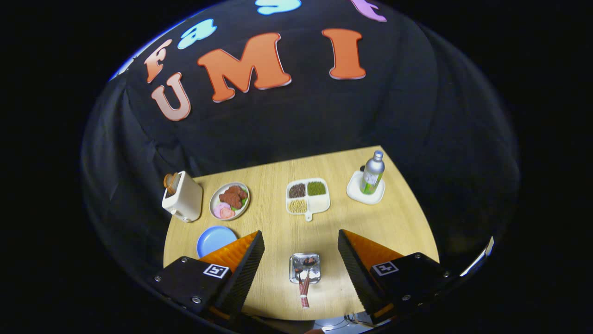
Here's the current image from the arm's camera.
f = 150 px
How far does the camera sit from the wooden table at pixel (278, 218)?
19.9 in
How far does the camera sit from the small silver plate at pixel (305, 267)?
12.5 in
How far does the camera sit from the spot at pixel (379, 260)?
3.0 in
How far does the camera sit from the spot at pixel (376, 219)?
16.9 in
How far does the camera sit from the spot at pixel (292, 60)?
15.2 in
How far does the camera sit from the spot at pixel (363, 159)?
25.4 in
